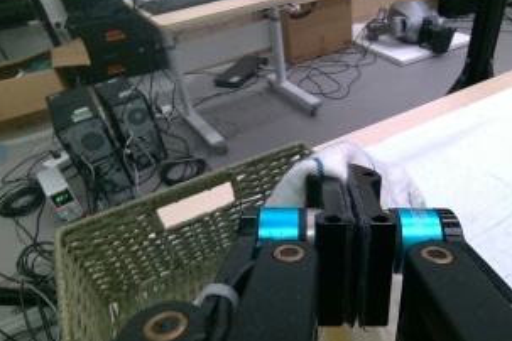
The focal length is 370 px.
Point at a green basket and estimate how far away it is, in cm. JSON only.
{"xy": [130, 264], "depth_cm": 38.7}
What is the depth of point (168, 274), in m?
0.417
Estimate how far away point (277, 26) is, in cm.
195.9
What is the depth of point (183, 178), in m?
1.608
